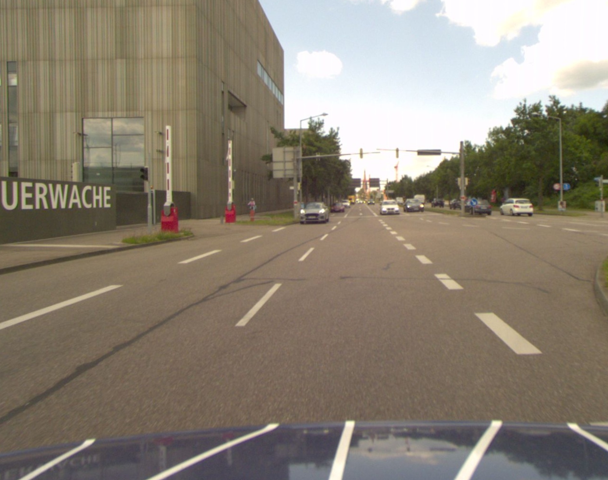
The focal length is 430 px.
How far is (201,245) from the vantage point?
17.7m

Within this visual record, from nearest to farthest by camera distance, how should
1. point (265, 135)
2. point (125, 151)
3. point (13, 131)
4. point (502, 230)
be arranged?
1. point (502, 230)
2. point (13, 131)
3. point (125, 151)
4. point (265, 135)

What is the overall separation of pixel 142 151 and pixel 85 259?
29027 mm

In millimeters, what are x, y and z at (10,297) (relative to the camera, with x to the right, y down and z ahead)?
(-5496, 1043, 9036)

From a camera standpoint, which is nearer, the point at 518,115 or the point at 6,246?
the point at 6,246

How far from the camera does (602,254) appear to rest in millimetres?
11274

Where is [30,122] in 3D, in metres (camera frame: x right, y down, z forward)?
(-21.20, -9.37, 36.01)

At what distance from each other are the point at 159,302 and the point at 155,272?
11.9 feet

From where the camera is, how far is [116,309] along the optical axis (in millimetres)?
7579

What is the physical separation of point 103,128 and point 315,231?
24712 mm

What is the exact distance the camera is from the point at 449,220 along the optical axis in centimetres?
2970

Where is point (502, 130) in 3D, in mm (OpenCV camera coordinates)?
(22216, -12126, 45309)

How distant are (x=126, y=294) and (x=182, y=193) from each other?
25.0 m

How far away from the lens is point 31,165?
36.3 m

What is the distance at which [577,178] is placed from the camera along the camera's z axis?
68009mm

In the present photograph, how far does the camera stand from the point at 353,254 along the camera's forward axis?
13.3 m

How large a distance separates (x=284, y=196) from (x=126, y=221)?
4716cm

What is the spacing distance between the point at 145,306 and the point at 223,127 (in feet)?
114

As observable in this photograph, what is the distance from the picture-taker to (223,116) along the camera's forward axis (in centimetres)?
4038

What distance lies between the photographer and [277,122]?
216ft

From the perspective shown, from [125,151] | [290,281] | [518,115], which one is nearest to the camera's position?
[290,281]

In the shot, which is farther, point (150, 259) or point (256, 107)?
point (256, 107)

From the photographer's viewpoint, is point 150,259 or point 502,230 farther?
point 502,230
